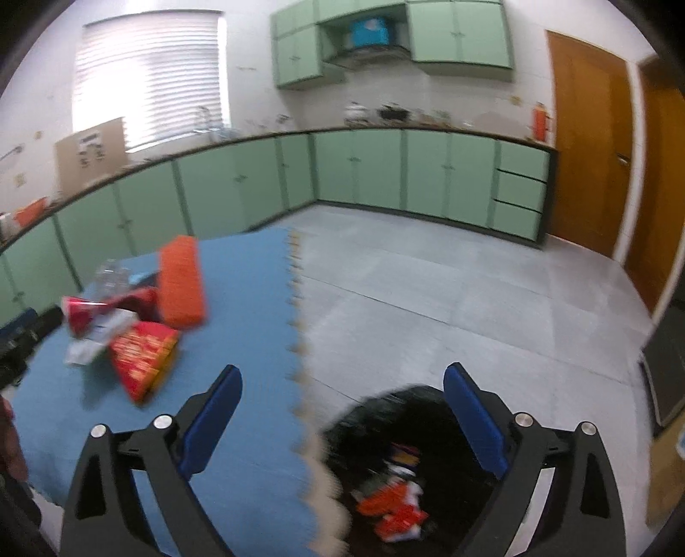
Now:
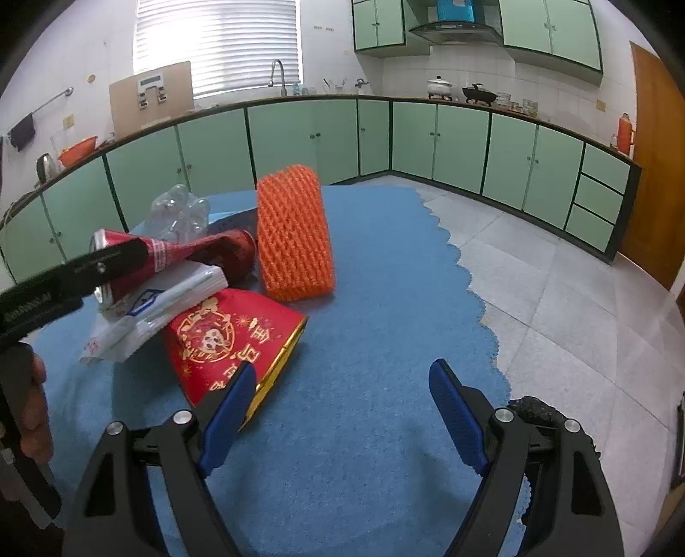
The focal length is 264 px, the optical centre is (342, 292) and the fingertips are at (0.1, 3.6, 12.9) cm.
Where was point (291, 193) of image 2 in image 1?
[177, 259]
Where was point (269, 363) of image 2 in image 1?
[159, 358]
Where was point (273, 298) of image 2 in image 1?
[168, 324]
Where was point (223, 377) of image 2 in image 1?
[137, 368]
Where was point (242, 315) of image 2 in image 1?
[147, 336]
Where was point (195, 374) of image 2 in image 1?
[123, 368]
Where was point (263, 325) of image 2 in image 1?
[158, 340]
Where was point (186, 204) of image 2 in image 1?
[117, 272]
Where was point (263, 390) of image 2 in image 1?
[160, 376]
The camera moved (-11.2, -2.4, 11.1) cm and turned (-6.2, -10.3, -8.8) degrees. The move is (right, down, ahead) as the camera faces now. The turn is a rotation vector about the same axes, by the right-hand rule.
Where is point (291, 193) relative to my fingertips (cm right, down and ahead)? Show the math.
Match in image 1: (177, 259)
Lens distortion: too large to triangulate
Depth by eye ≈ 22.1 cm
Right of the camera ≈ -4.6 cm
Down from the camera ≈ -8.8 cm
Offset = (right, down, depth) − fingertips = (-4.6, -8.8, 22.1) − (0.1, 3.6, 12.9) = (-4.7, -12.4, 9.2) cm
Between the fingers? no
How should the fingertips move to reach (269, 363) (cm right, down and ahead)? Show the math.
Match in image 1: (159, 358)
Lens distortion: too large to triangulate
Depth by eye ≈ 14.0 cm
Right of the camera ≈ -4.1 cm
Down from the camera ≈ 4.0 cm
Offset = (right, down, depth) − fingertips = (-4.1, 4.0, 14.0) − (0.1, 3.6, 12.9) = (-4.2, 0.4, 1.1) cm
Between the fingers? maybe
